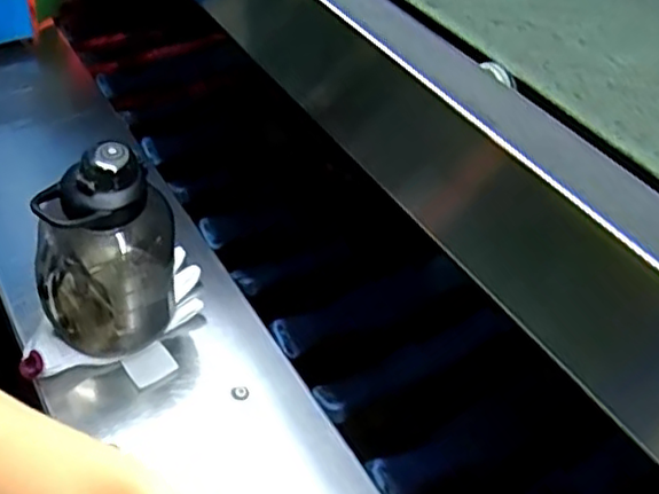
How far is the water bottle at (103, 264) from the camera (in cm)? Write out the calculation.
Edge pixels: (102, 141), (116, 358)
Actual span ≈ 20.9 cm
Apparent span = √((116 − 102)² + (358 − 141)²) = 217 px
Focal length ≈ 730 px
Distance = focal length × actual span ÷ apparent span = 730 × 20.9 ÷ 217 = 70.3 cm
